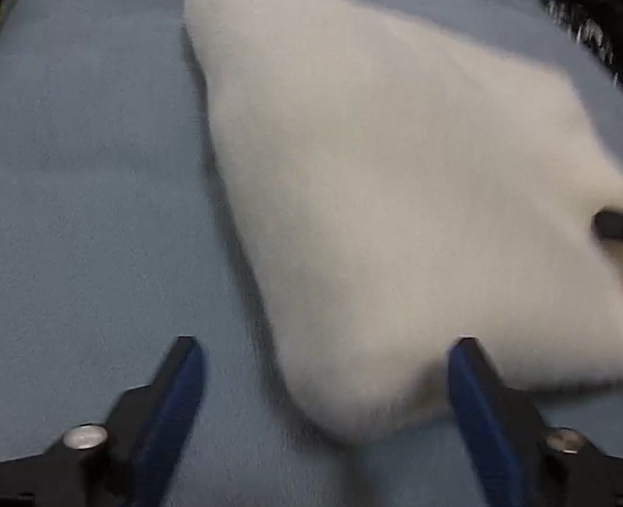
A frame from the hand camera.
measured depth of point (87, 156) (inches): 10
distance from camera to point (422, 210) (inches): 8
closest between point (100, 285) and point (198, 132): point (100, 285)
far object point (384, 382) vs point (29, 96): point (29, 96)
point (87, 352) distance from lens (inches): 7
